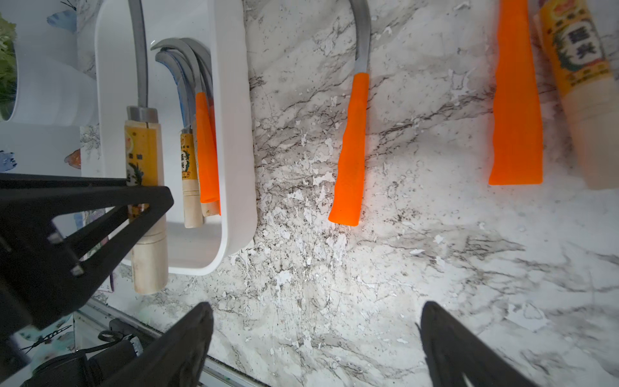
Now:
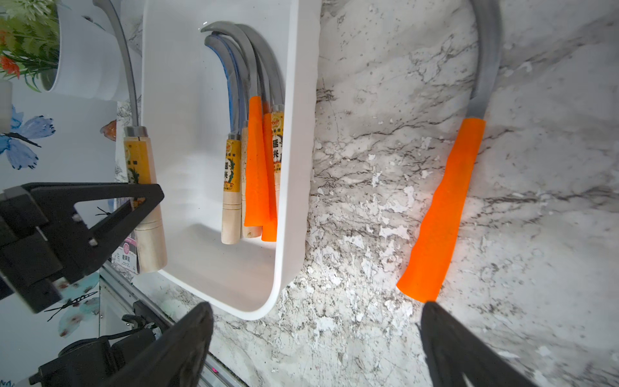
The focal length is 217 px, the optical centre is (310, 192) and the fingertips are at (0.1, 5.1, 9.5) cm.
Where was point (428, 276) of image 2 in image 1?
[348, 203]
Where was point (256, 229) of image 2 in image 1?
[214, 205]
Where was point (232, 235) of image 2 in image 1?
[194, 219]
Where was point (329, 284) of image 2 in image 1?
[282, 240]
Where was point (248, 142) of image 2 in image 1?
[197, 131]
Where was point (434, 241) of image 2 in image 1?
[349, 175]
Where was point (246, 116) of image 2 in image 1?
[194, 111]
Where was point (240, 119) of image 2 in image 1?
[190, 115]
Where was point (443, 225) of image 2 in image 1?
[353, 161]
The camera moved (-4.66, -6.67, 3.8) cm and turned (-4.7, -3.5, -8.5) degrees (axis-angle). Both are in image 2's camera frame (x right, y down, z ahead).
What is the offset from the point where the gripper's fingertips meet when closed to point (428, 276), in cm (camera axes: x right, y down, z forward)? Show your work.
Same point in image 1: (348, 203)
Lens distortion: small
Corrected for the turn = (348, 203) rotated by (4.7, 3.5, 8.5) degrees = (361, 192)
Shift in y = 192 - 276 = -84 px
Pixels from centre = 192 - 192 = 0 px
Depth = (focal length · move down - pixels from centre · move ahead) / shift = (217 · (-6.67) - 0 · 3.8) / (-84) = (-1447.39 - 0) / (-84) = -1447.39 / (-84) = 17.2 cm
Right of the camera ≈ 9.3 cm
Down from the camera ≈ 6.3 cm
Offset = (right, down, depth) - fingertips = (9.3, 6.3, 17.2) - (0.1, 5.1, 9.5) = (9.2, 1.2, 7.7) cm
Between the fingers? no
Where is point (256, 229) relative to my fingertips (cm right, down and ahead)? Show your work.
Same point in image 1: (214, 205)
Lens distortion: small
Corrected for the turn = (214, 205) rotated by (4.7, 3.5, 8.5) degrees = (230, 174)
Shift in y = 174 - 229 = -55 px
Pixels from centre = 174 - 192 = -18 px
Depth = (focal length · move down - pixels from centre · move ahead) / shift = (217 · (-6.67) - (-18) · 3.8) / (-55) = (-1447.39 - (-68.4)) / (-55) = -1378.99 / (-55) = 25.1 cm
Right of the camera ≈ -6.3 cm
Down from the camera ≈ 4.0 cm
Offset = (right, down, depth) - fingertips = (-6.3, 4.0, 25.1) - (0.1, 5.1, 9.5) = (-6.4, -1.1, 15.6) cm
Between the fingers? no
